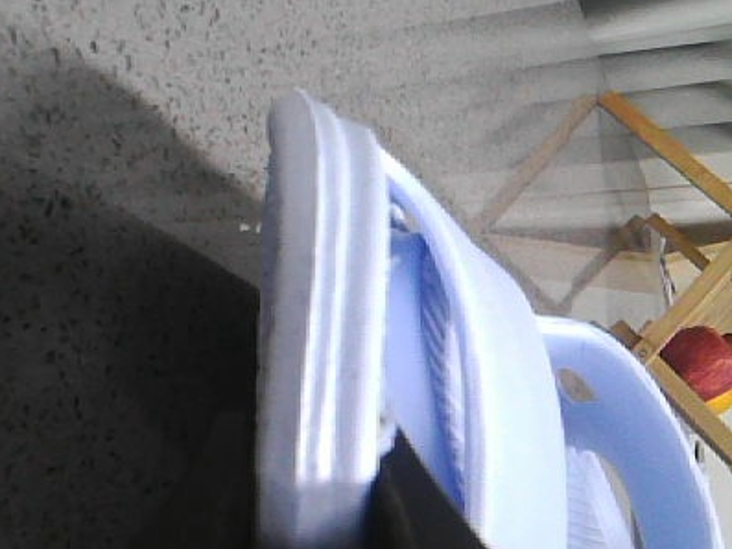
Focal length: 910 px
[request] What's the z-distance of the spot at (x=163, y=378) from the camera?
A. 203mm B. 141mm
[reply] A
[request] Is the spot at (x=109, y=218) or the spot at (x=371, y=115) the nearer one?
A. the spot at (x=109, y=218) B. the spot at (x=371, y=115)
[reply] A
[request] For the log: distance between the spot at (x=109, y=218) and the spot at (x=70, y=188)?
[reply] 13mm
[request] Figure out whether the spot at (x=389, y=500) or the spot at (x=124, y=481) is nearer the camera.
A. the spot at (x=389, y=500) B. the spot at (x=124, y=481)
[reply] A
